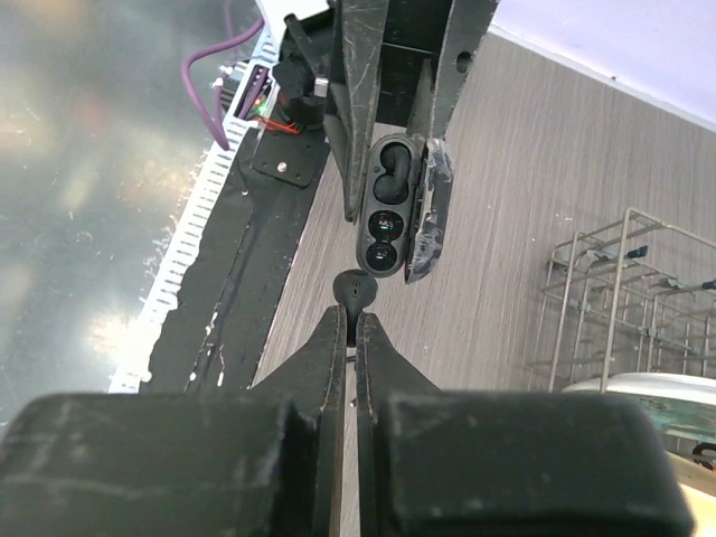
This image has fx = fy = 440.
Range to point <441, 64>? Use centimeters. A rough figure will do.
20 centimeters
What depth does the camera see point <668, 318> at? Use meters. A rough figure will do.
0.59 meters
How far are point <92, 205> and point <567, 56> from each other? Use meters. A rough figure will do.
0.73 meters
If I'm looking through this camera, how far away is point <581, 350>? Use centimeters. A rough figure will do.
55 centimeters
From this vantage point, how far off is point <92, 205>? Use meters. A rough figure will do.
0.46 meters
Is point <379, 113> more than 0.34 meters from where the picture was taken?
No
